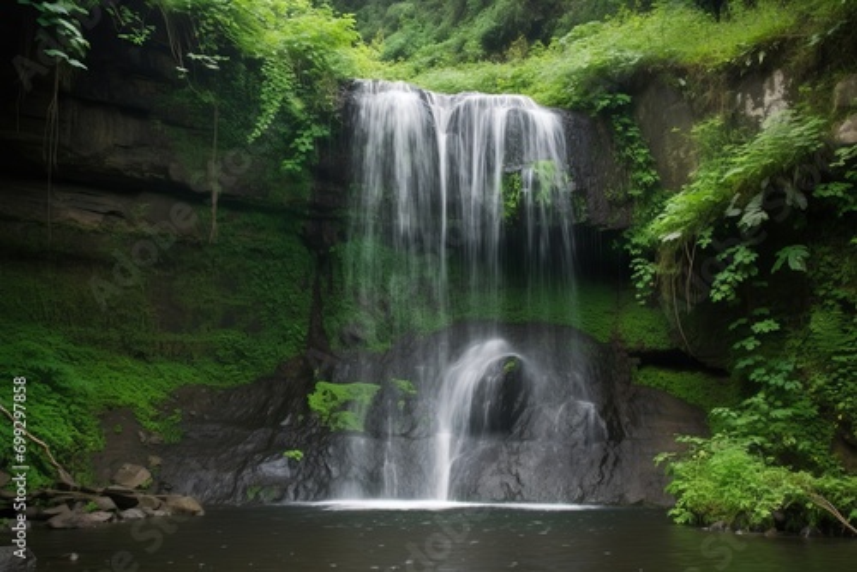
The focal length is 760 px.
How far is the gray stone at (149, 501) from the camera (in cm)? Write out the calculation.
Edge pixels: (137, 499), (161, 502)
Physical size: about 28.8 cm
Size in the image = sqrt((161 - 137)^2 + (502 - 499)^2) = 24 px
Depth = focal length * physical size / size in the image = 760 * 28.8 / 24 = 912.0 cm
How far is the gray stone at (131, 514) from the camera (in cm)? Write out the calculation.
Edge pixels: (119, 514), (146, 514)
Physical size: about 29.8 cm
Size in the image = 146 - 119 = 27 px
Depth = focal length * physical size / size in the image = 760 * 29.8 / 27 = 838.8 cm
